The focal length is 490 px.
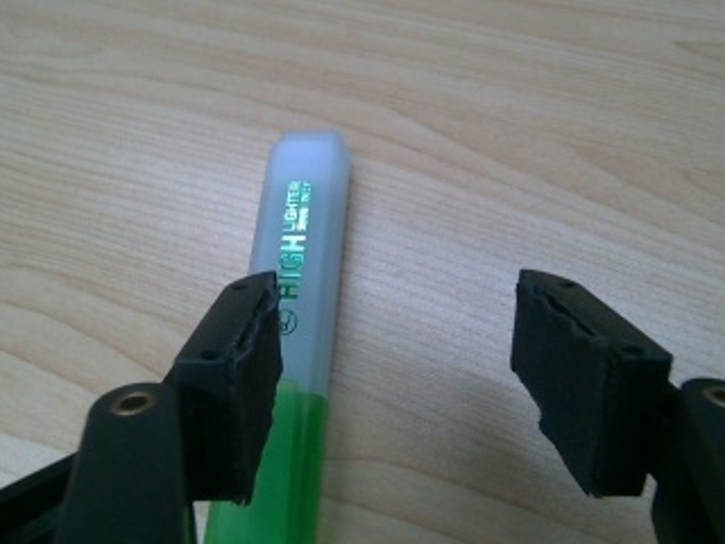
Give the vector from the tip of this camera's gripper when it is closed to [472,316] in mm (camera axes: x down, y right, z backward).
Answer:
(6, 23, -22)

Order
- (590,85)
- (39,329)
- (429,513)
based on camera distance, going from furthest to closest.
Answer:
(590,85) > (39,329) > (429,513)

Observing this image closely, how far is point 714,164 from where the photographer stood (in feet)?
0.48

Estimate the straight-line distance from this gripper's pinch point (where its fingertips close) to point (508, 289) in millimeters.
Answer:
41

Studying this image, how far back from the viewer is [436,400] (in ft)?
0.41

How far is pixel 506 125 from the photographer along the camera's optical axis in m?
0.16

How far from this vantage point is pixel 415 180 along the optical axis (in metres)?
0.15

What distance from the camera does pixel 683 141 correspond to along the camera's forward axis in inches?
5.98

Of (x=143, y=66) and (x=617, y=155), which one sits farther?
(x=143, y=66)

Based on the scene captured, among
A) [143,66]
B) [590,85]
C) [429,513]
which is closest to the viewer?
[429,513]

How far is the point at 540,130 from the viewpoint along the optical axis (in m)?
0.16

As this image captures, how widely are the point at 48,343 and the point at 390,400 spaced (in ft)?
0.33

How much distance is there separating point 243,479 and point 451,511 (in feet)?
0.21

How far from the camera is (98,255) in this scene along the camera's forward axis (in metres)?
0.15

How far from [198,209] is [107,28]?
0.366ft

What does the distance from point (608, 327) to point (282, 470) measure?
2.85 inches

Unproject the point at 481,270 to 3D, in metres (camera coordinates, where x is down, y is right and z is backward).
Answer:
(0.000, 0.034, -0.140)

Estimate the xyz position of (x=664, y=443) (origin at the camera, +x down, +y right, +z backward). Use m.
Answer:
(0.023, 0.041, -0.067)

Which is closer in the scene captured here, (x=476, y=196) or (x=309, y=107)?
(x=476, y=196)

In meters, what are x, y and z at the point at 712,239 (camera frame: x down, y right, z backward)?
(-0.009, 0.097, -0.137)

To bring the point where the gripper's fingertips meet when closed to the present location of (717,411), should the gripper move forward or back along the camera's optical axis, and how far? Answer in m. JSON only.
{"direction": "back", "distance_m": 0.050}

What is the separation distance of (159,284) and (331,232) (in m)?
0.06

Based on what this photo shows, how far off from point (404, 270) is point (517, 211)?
0.04 meters

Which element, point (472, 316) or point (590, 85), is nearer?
point (472, 316)

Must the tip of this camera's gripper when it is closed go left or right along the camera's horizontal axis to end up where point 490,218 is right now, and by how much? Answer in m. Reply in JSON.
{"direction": "right", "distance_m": 0.031}

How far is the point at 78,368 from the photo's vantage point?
138 millimetres

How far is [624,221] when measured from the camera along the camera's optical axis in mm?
142
